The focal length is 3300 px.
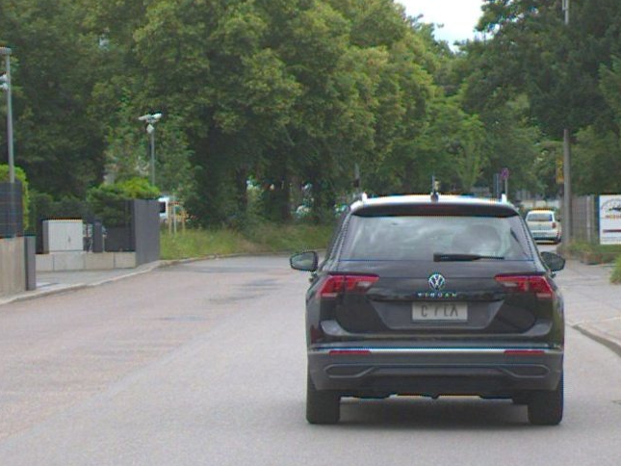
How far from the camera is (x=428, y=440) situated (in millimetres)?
21175

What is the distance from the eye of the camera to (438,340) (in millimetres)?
21579

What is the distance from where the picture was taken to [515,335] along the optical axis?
71.9ft

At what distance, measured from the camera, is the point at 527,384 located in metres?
21.9

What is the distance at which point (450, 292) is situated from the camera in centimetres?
2189

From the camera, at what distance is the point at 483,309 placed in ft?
71.9

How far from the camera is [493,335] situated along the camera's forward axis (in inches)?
864
